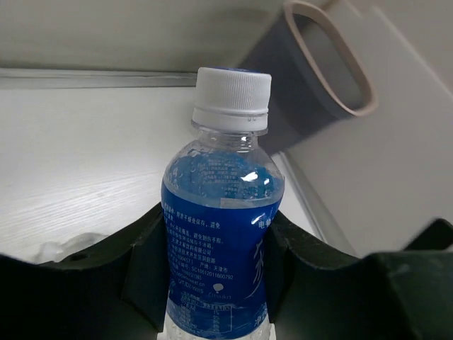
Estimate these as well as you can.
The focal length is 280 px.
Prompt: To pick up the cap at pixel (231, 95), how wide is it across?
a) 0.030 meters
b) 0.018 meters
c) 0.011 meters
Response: a) 0.030 meters

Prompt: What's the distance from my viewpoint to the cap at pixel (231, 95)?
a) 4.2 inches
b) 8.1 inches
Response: a) 4.2 inches

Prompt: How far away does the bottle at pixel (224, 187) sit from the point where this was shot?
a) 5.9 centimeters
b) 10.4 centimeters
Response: b) 10.4 centimeters

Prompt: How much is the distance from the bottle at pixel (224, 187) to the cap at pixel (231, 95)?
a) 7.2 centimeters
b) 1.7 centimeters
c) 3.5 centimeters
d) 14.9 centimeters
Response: c) 3.5 centimeters

